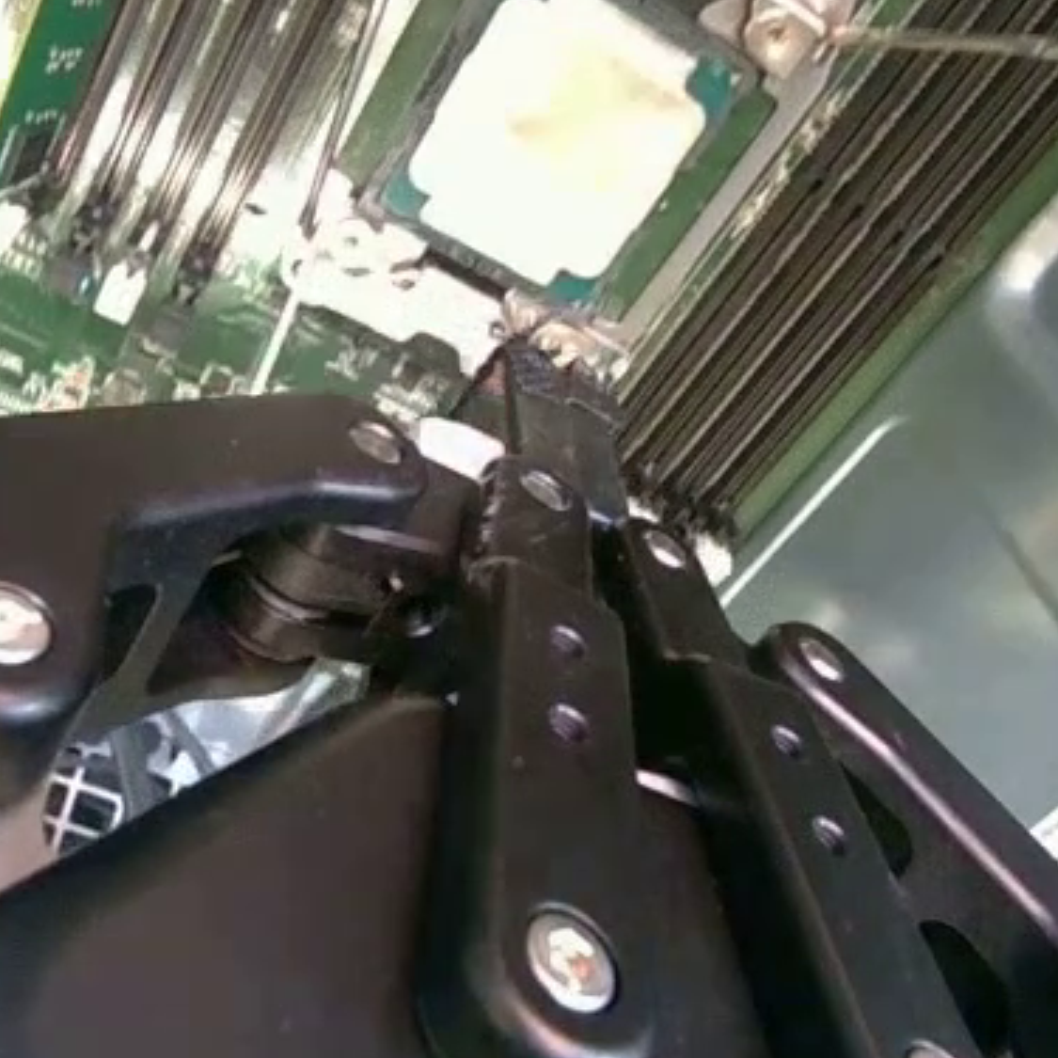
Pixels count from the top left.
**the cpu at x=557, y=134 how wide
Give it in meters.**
0.043 m

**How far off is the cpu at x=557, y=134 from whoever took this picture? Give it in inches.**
7.8 in

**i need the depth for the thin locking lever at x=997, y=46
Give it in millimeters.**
196 mm

